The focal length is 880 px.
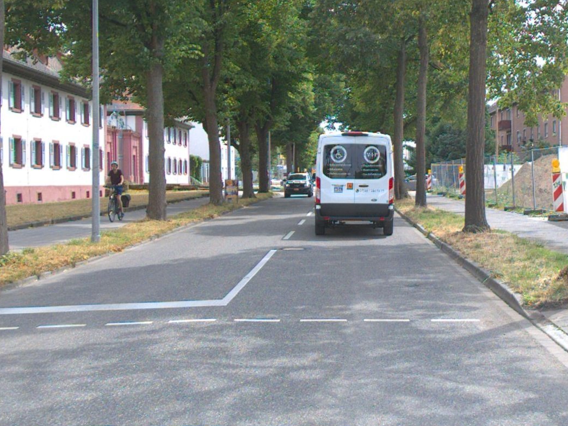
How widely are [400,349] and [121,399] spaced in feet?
8.80

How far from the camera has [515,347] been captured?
26.0ft

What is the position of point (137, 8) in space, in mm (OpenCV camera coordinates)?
(-4310, -5747, 26285)

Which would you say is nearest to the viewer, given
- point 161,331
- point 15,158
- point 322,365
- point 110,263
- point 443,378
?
point 443,378

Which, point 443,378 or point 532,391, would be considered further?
point 443,378

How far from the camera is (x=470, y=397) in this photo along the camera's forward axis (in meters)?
6.20

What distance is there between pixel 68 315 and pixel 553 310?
18.3ft

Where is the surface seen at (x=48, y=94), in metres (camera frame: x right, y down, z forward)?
(-14.25, -6.87, 54.93)

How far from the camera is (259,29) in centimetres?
3998

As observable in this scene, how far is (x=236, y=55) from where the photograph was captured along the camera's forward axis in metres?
41.2

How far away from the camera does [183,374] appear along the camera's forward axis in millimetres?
7002

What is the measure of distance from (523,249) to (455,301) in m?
4.89

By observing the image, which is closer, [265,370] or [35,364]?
[265,370]

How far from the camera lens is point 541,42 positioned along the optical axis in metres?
17.7

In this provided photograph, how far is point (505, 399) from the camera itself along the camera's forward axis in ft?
20.0

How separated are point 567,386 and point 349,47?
118 feet

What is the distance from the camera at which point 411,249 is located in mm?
18057

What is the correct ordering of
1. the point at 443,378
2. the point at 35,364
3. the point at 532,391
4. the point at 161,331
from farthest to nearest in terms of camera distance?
the point at 161,331 > the point at 35,364 > the point at 443,378 > the point at 532,391

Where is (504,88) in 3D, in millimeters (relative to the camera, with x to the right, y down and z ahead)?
(5326, -2869, 20851)

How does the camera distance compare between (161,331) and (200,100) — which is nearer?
(161,331)

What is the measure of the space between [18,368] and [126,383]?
4.60 ft

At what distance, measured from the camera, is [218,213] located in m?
34.6

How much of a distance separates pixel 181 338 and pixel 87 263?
355 inches
